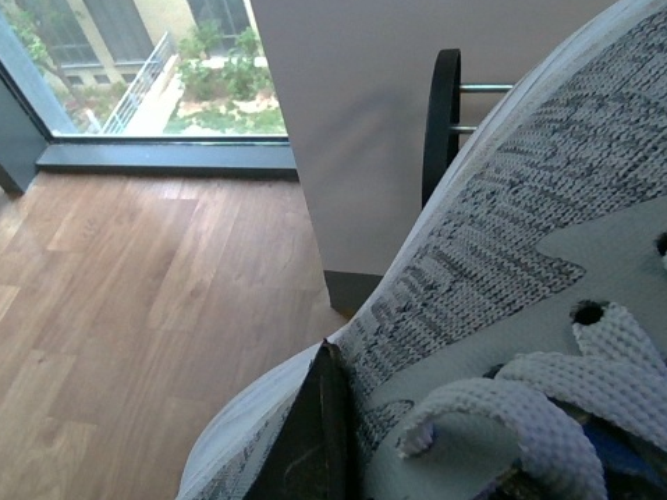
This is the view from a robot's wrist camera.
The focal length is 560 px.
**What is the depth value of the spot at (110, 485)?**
about 833 millimetres

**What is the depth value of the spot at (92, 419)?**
about 909 millimetres

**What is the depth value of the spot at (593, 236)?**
about 81 millimetres

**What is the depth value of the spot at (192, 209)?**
about 1188 millimetres

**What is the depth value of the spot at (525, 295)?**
about 81 millimetres

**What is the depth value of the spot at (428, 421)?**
about 69 millimetres

